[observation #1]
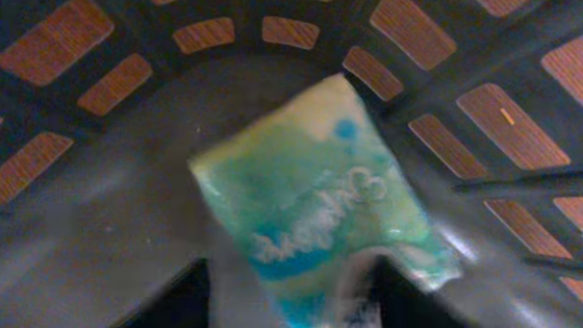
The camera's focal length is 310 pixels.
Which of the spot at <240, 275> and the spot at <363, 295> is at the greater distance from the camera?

spot at <240, 275>

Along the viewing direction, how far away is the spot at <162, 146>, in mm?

107

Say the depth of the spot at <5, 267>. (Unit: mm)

98

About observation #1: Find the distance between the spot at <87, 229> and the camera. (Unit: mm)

104

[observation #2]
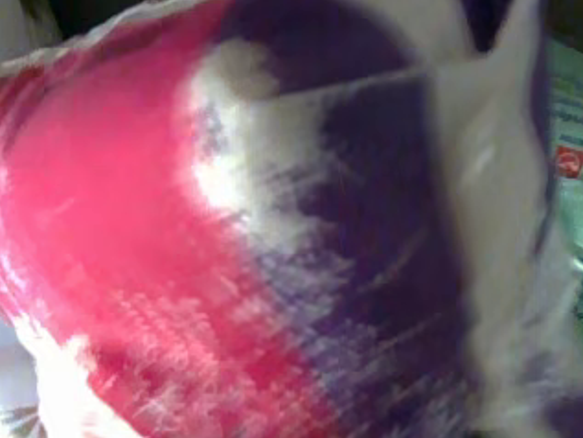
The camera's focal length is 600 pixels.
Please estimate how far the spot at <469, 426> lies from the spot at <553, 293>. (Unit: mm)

20

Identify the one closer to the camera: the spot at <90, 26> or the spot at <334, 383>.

spot at <334, 383>

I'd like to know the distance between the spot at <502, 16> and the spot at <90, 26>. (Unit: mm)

122

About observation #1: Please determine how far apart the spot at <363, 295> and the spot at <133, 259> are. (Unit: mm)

76

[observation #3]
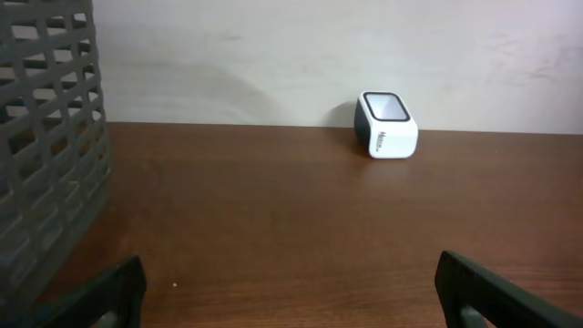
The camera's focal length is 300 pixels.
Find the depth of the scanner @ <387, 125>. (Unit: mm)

508

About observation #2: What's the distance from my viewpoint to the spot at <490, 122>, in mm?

64

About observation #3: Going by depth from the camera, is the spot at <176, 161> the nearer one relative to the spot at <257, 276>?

Nope.

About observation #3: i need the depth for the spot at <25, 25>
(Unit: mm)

211

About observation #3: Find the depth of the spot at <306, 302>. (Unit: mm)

274

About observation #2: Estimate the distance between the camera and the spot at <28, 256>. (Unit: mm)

75

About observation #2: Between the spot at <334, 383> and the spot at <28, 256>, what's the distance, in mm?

40

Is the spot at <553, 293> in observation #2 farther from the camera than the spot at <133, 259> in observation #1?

Nope.

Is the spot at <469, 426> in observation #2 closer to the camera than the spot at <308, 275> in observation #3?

Yep.

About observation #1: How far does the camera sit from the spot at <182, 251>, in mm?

107

